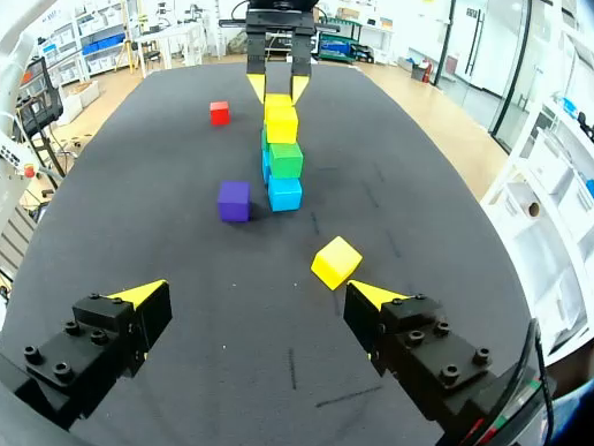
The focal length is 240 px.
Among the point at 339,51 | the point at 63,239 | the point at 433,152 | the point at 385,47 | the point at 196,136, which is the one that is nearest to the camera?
the point at 63,239

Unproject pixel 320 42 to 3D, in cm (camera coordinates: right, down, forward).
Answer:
(48.9, -292.9, 318.2)

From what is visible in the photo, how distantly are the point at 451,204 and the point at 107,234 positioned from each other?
459 mm

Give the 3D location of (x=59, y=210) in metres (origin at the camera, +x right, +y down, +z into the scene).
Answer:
(-0.327, -0.007, 0.217)

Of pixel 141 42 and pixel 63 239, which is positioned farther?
pixel 141 42

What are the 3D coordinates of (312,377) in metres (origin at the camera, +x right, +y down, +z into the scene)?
(0.016, 0.124, 0.167)

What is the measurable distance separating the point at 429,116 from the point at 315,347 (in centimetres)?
303.1

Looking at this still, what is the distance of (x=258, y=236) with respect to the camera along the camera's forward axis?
0.24m

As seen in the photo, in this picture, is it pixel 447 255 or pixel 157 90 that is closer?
pixel 447 255

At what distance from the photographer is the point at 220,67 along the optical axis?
571 mm

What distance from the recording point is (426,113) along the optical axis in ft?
7.98

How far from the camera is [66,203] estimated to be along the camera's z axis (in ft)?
0.74

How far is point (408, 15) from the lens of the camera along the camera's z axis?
3.13 metres

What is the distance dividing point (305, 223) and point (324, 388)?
168mm

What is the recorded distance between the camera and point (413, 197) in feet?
1.02

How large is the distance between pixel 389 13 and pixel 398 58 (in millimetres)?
1024

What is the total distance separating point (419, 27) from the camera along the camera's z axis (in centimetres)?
326.8

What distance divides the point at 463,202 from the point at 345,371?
306 millimetres

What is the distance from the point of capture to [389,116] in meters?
0.46

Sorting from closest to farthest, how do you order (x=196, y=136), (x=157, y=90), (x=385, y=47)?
(x=196, y=136), (x=157, y=90), (x=385, y=47)

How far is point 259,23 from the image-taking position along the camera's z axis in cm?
19.4

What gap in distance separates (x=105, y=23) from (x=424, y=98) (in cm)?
517.1

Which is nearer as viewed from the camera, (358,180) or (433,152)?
(358,180)
